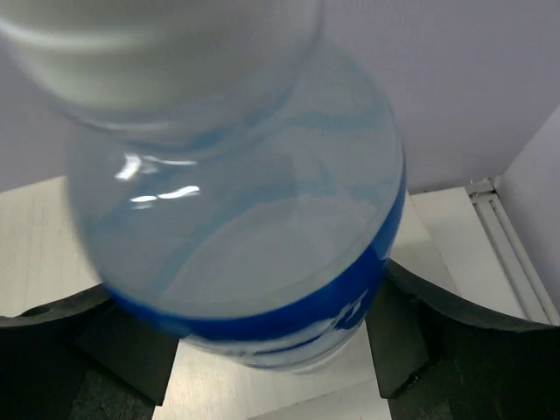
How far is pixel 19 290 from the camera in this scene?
22.5 centimetres

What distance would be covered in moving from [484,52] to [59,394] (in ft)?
1.49

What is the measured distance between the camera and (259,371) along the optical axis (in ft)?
0.62

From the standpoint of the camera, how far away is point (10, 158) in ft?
1.31

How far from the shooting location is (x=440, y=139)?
0.50m

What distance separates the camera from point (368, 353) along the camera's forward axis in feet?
0.62

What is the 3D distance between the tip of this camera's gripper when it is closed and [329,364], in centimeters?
8.2

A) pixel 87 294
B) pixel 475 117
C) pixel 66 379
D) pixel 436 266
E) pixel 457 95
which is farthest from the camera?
pixel 475 117

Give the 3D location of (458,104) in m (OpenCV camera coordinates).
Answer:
(0.222, -0.134, 0.443)

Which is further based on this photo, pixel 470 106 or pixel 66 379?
pixel 470 106

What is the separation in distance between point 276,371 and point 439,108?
1.291ft

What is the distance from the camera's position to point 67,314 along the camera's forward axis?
7.1 cm

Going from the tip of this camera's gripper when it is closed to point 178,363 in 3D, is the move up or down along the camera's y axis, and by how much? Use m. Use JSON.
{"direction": "down", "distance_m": 0.070}

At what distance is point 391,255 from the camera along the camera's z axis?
0.21 m

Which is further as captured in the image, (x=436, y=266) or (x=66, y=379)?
(x=436, y=266)

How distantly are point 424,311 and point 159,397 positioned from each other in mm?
89

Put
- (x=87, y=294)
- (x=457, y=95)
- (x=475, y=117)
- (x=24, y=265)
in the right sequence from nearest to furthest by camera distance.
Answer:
(x=87, y=294) < (x=24, y=265) < (x=457, y=95) < (x=475, y=117)

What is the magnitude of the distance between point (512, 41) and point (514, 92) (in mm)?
90

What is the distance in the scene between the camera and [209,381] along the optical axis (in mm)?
189

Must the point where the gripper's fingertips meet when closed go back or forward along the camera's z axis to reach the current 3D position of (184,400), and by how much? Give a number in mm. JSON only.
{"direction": "forward", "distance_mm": 37}

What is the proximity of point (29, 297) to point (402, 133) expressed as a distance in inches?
17.57

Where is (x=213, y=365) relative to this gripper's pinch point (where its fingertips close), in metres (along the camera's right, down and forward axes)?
(-0.036, 0.070, 0.044)

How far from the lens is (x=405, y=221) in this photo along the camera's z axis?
8.61 inches

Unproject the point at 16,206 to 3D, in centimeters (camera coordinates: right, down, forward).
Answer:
(-20.4, -0.1, 25.5)

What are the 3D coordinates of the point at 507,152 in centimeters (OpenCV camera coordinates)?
(36.3, -9.2, 56.2)

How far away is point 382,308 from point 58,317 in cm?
8.6

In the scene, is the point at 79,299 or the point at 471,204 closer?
the point at 79,299
